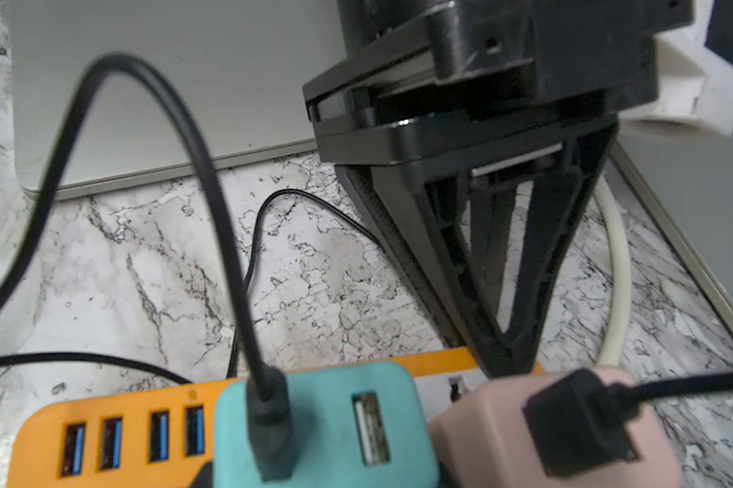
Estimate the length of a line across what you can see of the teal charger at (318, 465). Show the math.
True size ~ 3.8 cm
Edge pixels: (213, 486), (431, 444)
Size in the image = sqrt((431 - 213)**2 + (486 - 444)**2) = 222 px
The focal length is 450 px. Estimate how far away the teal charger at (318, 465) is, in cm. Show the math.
Distance = focal length * true size / size in the image = 450 * 3.8 / 222 = 7.7 cm
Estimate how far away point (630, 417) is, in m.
0.078
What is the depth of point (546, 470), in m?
0.089
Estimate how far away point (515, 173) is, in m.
0.126
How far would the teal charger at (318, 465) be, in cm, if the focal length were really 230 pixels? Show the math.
Distance = focal length * true size / size in the image = 230 * 3.8 / 222 = 3.9 cm
